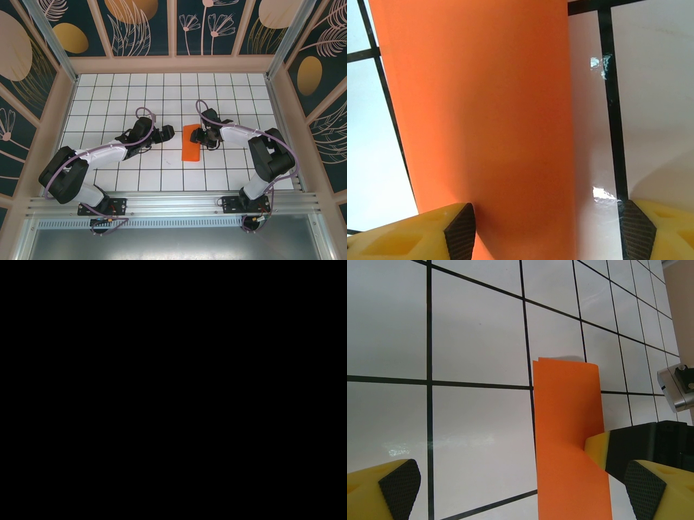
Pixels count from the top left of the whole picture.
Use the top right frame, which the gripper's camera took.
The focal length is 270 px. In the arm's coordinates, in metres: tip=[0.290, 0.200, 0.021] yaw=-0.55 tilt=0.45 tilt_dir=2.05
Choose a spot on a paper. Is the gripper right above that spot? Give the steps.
Paper: pixel (482, 106)
Spot straight below the gripper: (553, 209)
Offset right in the picture ≈ -0.025 m
Offset up in the picture ≈ 0.037 m
Picture right, in the arm's axes = (cos(yaw), sin(yaw)) = (cos(-0.55), sin(-0.55)) = (0.853, -0.523)
Picture up, in the arm's axes = (-sin(yaw), cos(yaw)) = (0.523, 0.853)
Move = offset right · picture right + offset up · picture up = -0.025 · (0.853, -0.523) + 0.037 · (0.523, 0.853) = (-0.002, 0.045) m
Target = tip + move = (0.290, 0.200) + (-0.002, 0.045) = (0.288, 0.245) m
Distance to move = √((-0.002)² + 0.045²) = 0.045 m
Lined up (within 0.02 m)? 0.045 ≥ 0.02, so no
